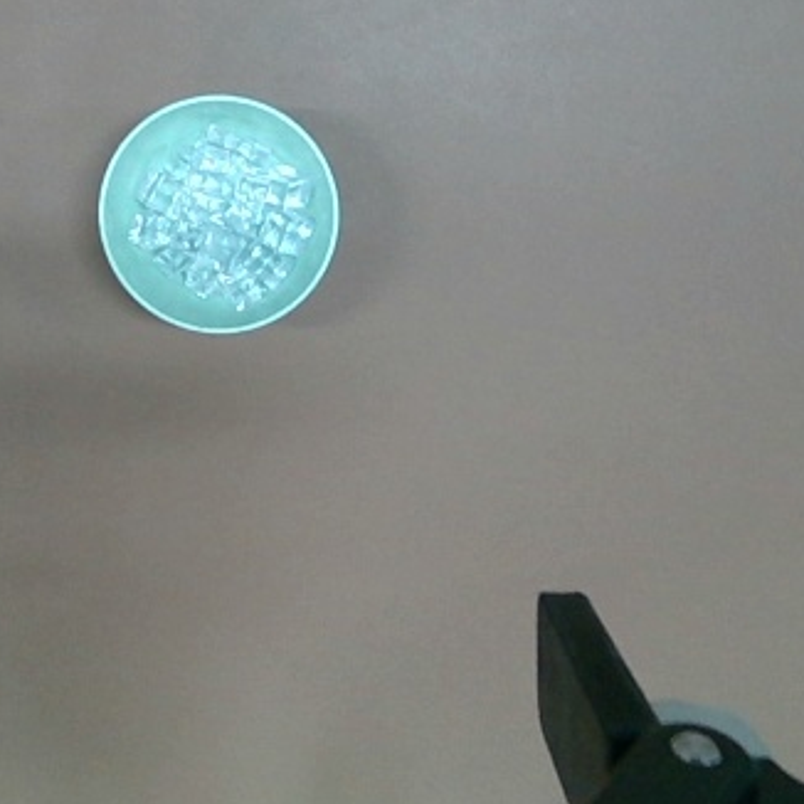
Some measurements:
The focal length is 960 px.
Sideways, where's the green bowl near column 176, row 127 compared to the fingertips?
About 6.9 cm to the left, I think.

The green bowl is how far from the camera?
Somewhere near 55.3 cm.

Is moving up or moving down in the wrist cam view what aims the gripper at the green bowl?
That's a move up.

